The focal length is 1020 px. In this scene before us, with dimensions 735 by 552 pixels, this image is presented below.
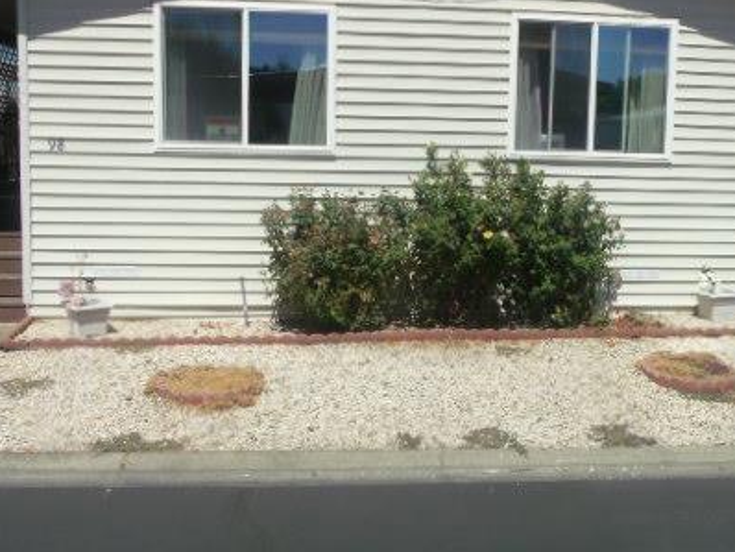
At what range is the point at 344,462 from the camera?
21.3 feet

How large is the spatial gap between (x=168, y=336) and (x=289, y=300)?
3.64ft

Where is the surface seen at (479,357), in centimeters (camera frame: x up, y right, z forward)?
(-68, 94, 856)

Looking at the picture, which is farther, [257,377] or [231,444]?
[257,377]

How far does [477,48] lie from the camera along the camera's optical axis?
385 inches

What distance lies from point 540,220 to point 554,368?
1.56m

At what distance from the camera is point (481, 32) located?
9776 millimetres

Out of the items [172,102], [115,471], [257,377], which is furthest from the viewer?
[172,102]

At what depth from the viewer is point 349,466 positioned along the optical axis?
6445 millimetres

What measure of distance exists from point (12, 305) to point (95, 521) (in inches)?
195

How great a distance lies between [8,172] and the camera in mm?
14630

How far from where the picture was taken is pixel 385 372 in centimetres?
816

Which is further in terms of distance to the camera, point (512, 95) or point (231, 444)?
point (512, 95)

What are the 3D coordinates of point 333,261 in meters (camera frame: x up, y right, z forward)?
(0.13, -0.30, 8.99)

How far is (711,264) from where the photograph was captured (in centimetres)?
1030

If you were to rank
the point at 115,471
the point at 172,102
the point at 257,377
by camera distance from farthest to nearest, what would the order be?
1. the point at 172,102
2. the point at 257,377
3. the point at 115,471

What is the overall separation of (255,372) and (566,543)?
3.63m

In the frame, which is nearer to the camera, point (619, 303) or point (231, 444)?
point (231, 444)

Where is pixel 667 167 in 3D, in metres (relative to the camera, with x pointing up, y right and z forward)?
(1.10, 3.02, 10.11)

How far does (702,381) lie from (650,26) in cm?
390

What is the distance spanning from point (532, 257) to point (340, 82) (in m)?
2.49

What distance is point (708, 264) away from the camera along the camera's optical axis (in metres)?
10.3

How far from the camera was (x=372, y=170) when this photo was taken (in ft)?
32.3
